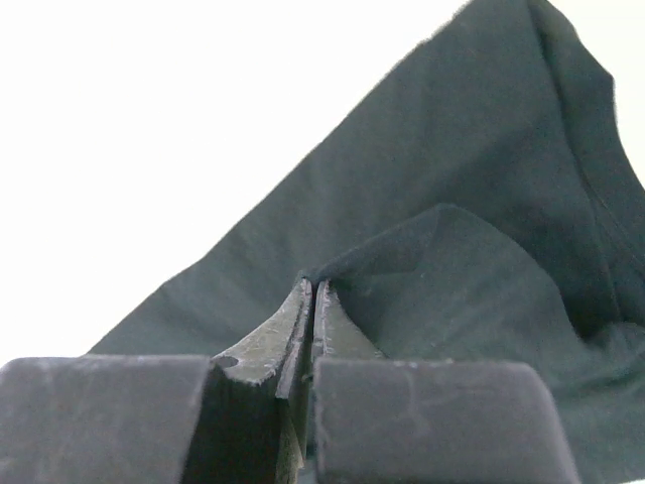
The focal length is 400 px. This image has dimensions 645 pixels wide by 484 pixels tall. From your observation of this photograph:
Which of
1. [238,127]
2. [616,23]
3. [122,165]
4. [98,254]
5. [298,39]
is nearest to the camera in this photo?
[616,23]

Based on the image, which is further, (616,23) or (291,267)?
(291,267)

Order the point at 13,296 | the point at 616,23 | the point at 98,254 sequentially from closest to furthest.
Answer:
the point at 616,23
the point at 98,254
the point at 13,296

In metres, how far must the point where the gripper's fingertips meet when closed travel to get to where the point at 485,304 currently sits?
0.113

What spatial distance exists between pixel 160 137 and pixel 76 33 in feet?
0.264

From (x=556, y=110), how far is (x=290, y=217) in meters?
0.163

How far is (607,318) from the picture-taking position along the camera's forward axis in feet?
0.694

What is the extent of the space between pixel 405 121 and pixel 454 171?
4.0 centimetres

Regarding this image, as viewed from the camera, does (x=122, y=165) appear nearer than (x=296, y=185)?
No

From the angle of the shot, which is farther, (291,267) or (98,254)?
(98,254)

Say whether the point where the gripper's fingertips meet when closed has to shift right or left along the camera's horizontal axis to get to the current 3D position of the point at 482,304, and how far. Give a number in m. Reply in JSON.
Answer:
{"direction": "right", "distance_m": 0.088}

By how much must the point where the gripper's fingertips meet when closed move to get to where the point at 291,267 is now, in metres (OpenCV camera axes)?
(-0.021, 0.000, 0.117)

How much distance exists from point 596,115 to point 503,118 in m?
0.044

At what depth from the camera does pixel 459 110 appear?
0.216 meters

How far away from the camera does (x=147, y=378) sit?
0.108ft

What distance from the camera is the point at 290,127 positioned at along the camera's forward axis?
256 millimetres

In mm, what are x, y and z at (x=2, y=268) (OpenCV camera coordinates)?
(-333, 29, 397)

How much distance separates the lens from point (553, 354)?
0.702 feet

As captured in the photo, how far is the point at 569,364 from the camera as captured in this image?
21.3 cm

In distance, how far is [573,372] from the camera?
21.4 centimetres

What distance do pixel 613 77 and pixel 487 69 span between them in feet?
0.193

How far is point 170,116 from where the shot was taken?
11.22 inches

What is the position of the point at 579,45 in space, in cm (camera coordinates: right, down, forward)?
(12.2, -9.5, 19.2)

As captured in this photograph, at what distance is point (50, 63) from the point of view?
0.873 feet

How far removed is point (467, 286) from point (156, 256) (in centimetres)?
24.0

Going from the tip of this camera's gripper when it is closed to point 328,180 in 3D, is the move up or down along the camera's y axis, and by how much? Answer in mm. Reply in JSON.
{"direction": "up", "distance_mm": 56}

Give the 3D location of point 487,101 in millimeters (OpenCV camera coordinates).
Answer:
(83, -74, 210)
